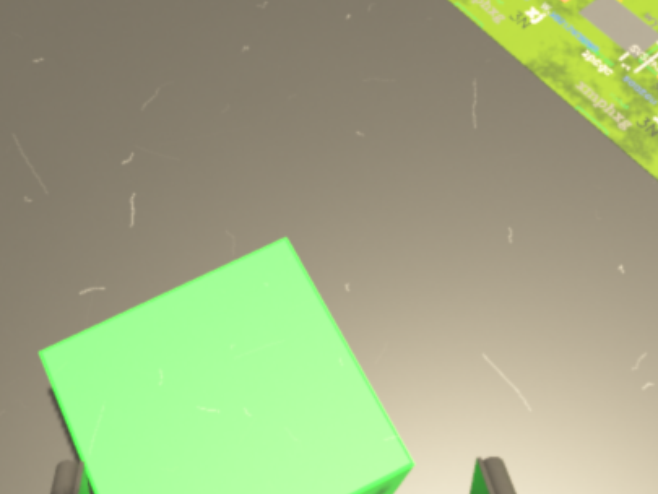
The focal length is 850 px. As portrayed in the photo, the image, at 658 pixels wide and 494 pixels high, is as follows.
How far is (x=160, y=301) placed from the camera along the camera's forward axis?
21.5 cm

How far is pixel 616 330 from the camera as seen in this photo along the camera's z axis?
273 mm

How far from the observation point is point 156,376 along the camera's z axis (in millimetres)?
206

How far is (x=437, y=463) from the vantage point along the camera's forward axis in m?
0.253

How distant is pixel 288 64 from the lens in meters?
0.311

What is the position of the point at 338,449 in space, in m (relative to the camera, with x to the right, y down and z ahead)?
(0.002, 0.048, 0.201)

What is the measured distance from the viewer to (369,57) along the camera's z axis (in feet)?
1.027

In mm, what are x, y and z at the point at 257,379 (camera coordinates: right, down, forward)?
(-18, 32, 207)

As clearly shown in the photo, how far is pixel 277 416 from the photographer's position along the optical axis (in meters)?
0.204

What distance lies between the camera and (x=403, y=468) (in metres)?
0.201
